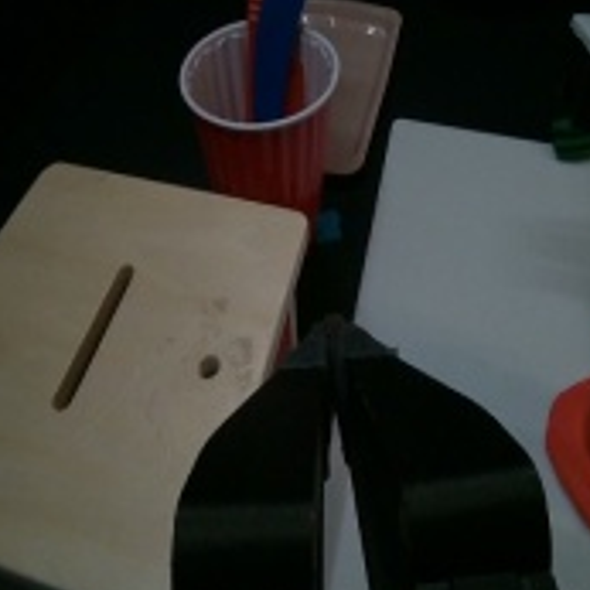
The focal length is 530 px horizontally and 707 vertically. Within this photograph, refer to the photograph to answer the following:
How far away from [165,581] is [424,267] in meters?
0.242

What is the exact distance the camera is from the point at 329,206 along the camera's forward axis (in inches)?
15.87

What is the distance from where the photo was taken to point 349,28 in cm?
53.6

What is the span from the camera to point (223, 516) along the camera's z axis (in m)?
0.073

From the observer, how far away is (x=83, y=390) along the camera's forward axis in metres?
0.217

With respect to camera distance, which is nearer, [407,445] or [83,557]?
[407,445]

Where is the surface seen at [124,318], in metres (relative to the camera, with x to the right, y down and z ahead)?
(-0.073, 0.008, 0.234)

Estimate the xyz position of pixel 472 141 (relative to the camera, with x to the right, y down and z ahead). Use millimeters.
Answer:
(147, -95, 429)

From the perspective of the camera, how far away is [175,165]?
0.445 meters

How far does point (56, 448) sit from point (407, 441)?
164 millimetres

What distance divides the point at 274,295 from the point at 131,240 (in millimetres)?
76

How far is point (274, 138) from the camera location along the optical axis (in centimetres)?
29.8

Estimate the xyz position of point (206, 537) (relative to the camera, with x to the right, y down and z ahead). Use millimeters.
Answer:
(-12, 24, 72)

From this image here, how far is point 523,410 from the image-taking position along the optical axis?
30.2 centimetres

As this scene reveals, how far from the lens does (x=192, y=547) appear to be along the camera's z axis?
72 millimetres

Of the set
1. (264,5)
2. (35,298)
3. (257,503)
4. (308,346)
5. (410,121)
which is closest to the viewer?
(257,503)

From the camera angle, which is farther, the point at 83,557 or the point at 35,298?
the point at 35,298

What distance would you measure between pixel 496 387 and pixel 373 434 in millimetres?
245

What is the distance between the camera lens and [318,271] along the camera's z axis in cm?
37.0

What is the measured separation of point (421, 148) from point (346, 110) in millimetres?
73

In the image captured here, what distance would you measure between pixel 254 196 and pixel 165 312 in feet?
0.360

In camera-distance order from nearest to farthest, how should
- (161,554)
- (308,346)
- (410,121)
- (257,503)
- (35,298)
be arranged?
(257,503), (308,346), (161,554), (35,298), (410,121)

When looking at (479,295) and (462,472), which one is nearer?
(462,472)
